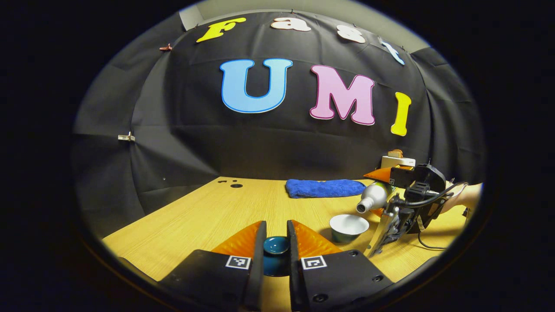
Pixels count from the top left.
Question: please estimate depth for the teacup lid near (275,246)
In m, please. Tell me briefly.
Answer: Roughly 0.095 m from the viewpoint.

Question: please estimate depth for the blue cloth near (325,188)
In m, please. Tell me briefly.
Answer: Roughly 0.501 m from the viewpoint.

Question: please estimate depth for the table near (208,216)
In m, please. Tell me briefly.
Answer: Roughly 0.292 m from the viewpoint.

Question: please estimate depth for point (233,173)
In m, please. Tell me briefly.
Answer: Roughly 0.661 m from the viewpoint.

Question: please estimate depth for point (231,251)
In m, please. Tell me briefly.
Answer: Roughly 0.073 m from the viewpoint.

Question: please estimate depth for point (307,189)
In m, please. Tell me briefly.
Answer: Roughly 0.501 m from the viewpoint.

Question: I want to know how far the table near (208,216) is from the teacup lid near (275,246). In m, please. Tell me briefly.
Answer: Around 0.273 m.

